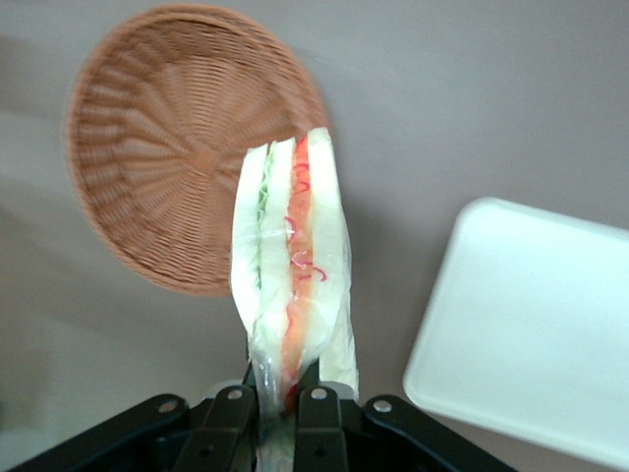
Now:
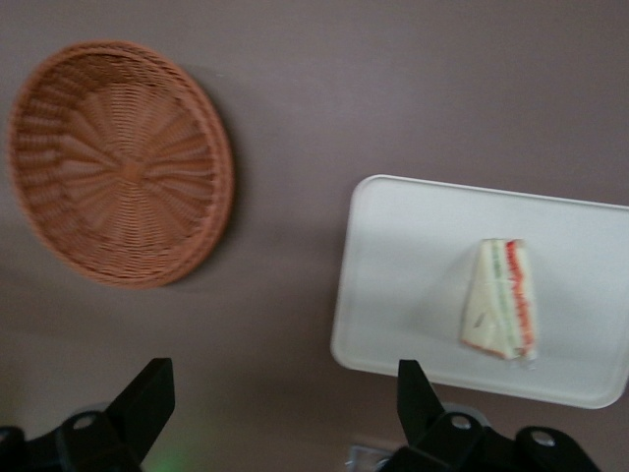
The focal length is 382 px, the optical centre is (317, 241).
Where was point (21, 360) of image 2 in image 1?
[50, 349]
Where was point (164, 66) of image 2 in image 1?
[269, 43]
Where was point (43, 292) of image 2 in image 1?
[83, 281]
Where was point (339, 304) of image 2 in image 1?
[420, 336]
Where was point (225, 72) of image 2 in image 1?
[329, 57]
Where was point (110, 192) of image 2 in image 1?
[175, 180]
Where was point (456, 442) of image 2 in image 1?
on the gripper
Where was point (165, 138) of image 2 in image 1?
[249, 126]
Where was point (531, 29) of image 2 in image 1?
out of view
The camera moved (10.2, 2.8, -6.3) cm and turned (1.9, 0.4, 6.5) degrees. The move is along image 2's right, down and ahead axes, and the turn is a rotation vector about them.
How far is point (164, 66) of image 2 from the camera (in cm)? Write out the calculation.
Same point in image 1: (269, 43)
Lens distortion: small
Without the rotation = (269, 43) rotated by (-1.9, -0.4, -6.5) degrees = (246, 65)
Parallax in x = 246 - 164 = 82 px
Pixels from centre = 246 - 317 = -71 px
Depth = (focal length * move right - pixels from centre * move ahead) / parallax = (382 * 10.2 - (-71) * (-6.3)) / 82 = (3896.4 - 447.3) / 82 = 3449.1 / 82 = 42.1 cm
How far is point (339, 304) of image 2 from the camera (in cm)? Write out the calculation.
Same point in image 1: (420, 336)
Lens distortion: small
Without the rotation = (420, 336) rotated by (-1.9, -0.4, -6.5) degrees = (429, 337)
Parallax in x = 429 - 339 = 90 px
Pixels from centre = 429 - 317 = 112 px
Depth = (focal length * move right - pixels from centre * move ahead) / parallax = (382 * 10.2 - 112 * (-6.3)) / 90 = (3896.4 - (-705.6)) / 90 = 4602 / 90 = 51.1 cm
